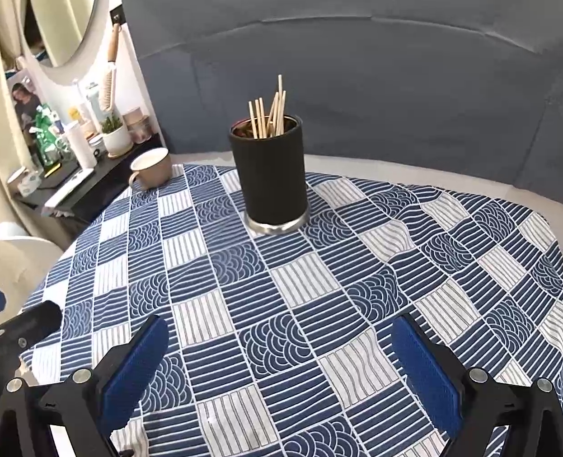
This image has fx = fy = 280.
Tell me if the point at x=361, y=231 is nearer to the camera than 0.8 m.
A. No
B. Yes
B. Yes
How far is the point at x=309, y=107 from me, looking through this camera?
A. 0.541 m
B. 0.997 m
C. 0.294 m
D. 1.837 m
A. 0.541 m
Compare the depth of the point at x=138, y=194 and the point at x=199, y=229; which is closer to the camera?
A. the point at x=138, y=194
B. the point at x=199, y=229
B. the point at x=199, y=229
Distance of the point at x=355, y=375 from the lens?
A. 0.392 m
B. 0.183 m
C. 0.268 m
C. 0.268 m
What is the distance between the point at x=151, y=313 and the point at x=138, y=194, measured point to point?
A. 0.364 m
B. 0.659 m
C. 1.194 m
A. 0.364 m
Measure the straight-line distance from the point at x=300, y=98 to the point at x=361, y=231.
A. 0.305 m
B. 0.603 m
A. 0.305 m
